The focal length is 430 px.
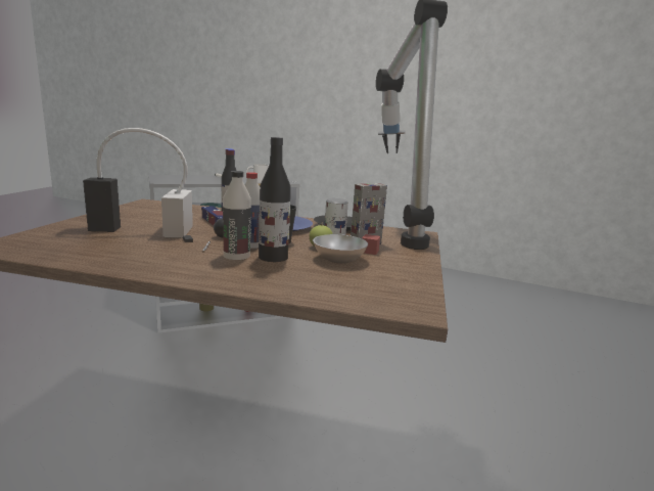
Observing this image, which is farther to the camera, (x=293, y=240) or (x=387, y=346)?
(x=387, y=346)

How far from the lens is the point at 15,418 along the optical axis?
1633mm

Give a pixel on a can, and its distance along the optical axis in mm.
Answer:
[336, 215], 1256 mm

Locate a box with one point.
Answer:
(368, 210)

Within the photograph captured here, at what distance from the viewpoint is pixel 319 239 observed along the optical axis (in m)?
1.155

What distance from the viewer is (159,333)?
230.5 cm

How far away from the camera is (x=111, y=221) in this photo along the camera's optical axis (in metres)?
1.229

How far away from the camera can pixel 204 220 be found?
1435 mm

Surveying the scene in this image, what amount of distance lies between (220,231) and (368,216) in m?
0.424

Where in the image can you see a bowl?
[339,243]

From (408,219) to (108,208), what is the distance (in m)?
0.853

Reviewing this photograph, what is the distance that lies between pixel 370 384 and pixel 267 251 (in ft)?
3.816

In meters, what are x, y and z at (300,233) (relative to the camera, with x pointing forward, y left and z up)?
(1.353, 0.082, 0.037)

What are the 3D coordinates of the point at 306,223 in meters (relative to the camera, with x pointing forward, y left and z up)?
(1.430, 0.069, 0.073)

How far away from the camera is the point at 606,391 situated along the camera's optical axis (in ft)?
6.751

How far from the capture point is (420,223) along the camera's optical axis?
125.4 cm

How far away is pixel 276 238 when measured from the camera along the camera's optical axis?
3.492 feet

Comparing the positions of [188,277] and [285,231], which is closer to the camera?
[188,277]

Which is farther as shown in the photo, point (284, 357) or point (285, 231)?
point (284, 357)

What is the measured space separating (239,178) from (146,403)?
1201 mm

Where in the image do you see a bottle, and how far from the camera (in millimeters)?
(236, 219), 1050 millimeters
